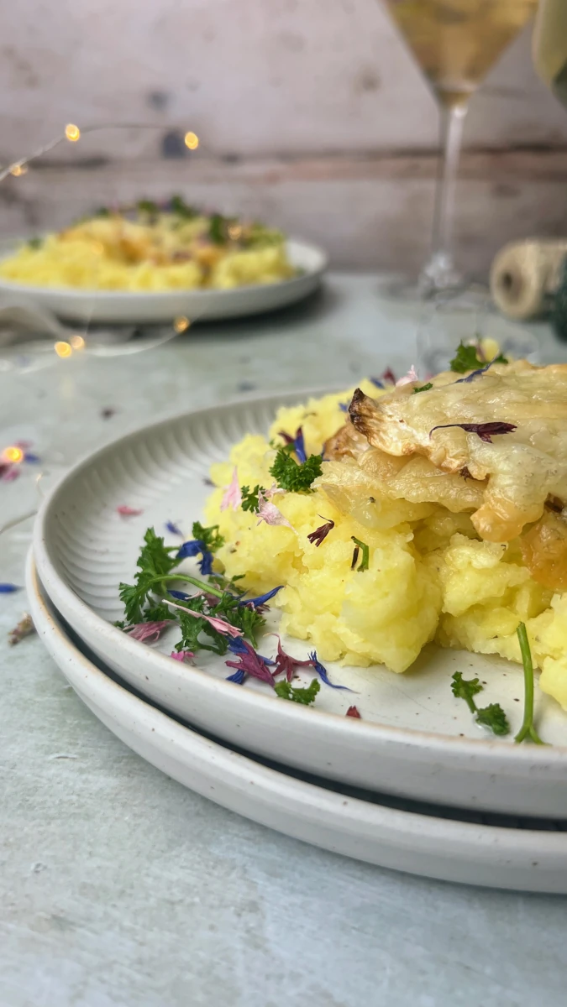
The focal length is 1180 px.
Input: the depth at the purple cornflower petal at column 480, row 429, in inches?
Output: 14.2 in
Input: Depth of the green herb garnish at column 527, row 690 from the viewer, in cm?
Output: 32.3 cm
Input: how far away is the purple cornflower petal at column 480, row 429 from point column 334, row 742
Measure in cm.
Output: 11.3 cm
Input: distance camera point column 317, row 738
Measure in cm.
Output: 30.1 cm
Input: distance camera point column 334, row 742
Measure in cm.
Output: 29.9 cm
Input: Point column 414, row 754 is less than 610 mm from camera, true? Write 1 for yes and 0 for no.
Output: 1
